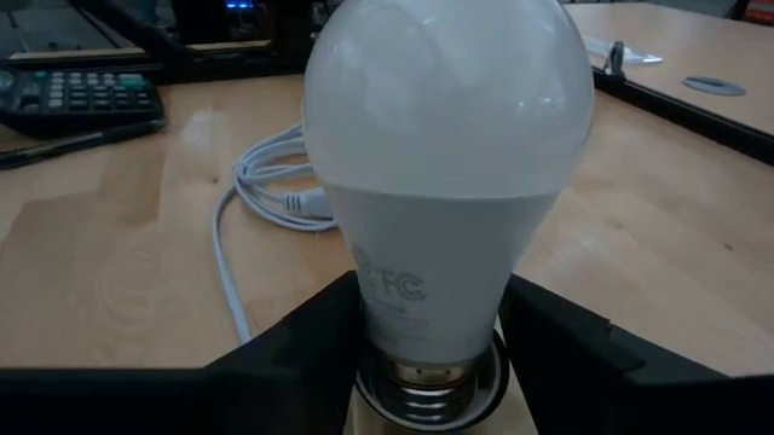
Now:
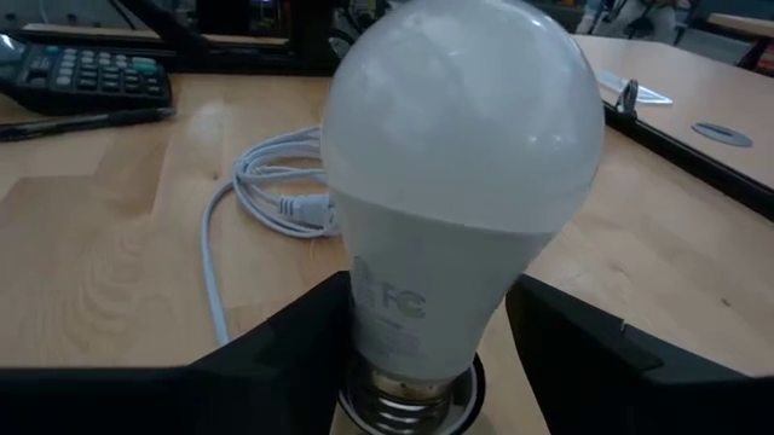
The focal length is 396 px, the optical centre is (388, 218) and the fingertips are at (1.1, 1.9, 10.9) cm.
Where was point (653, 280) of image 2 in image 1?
[656, 233]
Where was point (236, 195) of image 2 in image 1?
[240, 197]
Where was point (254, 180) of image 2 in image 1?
[256, 181]
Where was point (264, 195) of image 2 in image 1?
[267, 194]
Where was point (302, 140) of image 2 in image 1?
[296, 137]
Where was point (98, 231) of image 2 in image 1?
[109, 243]
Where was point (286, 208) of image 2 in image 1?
[293, 204]
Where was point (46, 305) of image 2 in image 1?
[68, 316]
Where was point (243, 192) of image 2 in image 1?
[247, 194]
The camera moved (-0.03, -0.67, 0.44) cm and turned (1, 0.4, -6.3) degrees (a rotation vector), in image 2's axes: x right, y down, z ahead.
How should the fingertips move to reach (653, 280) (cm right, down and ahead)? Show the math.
Same point in image 1: (656, 233)
Lens distortion: small, but there's too little parallax to triangulate reliably
Depth: about 26.1 cm
Right of the camera: about 17.7 cm
Down from the camera: about 4.2 cm
Offset = (right, down, depth) - fingertips = (17.7, 4.2, 26.1) - (1.1, 1.9, 10.9) = (16.6, 2.3, 15.2) cm
Between the fingers? no
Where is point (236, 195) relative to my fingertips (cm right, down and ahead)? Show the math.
Same point in image 1: (240, 197)
Lens distortion: small, but there's too little parallax to triangulate reliably
Depth: about 27.5 cm
Right of the camera = (x - centre x) * depth / focal length = (236 - 388) * 27.5 / 396 = -10.6 cm
Down from the camera = (y - centre y) * depth / focal length = (195 - 218) * 27.5 / 396 = -1.6 cm
Offset = (right, down, depth) - fingertips = (-10.6, -1.6, 27.5) - (1.1, 1.9, 10.9) = (-11.7, -3.5, 16.6) cm
Between the fingers? no
